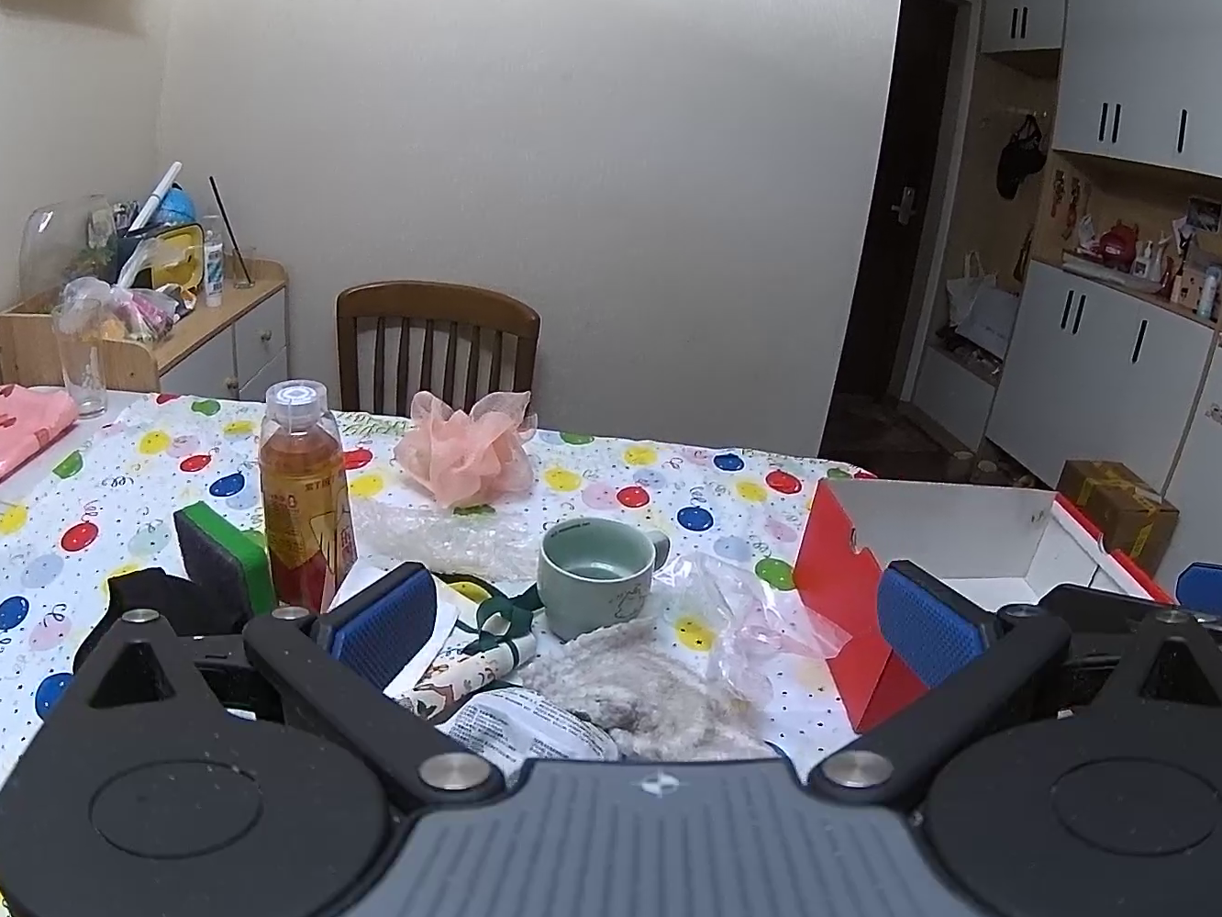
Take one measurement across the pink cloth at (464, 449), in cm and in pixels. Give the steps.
Real size ≈ 13.0 cm
Endpoints: (395, 449), (524, 450)
Apparent size = √((524 - 395)² + (450 - 449)²) = 129 px
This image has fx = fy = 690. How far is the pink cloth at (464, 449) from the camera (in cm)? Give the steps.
Distance = focal length · real size / apparent size = 690 · 13.0 / 129 = 69.5 cm
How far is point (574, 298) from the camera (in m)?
1.448
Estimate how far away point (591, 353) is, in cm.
149.8
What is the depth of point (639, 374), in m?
1.537
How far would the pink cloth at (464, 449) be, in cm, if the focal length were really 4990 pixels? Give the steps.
Distance = focal length · real size / apparent size = 4990 · 13.0 / 129 = 502.9 cm
